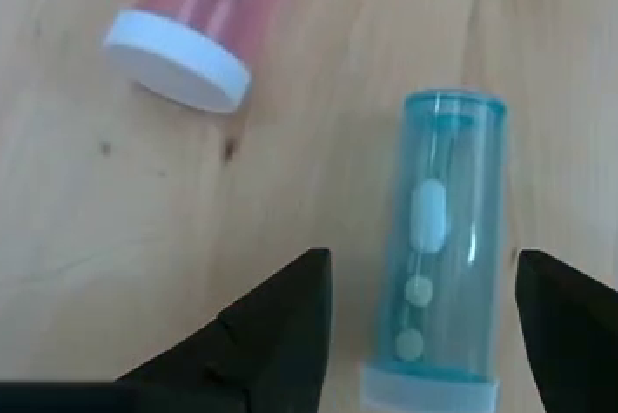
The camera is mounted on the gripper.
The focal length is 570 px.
<question>How much should the hand move up or down, in its own frame, to line up with the teal tube at (436, 250)? Give it in mm. Answer in JSON. Positive means up.</question>
<answer>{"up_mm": 3}</answer>
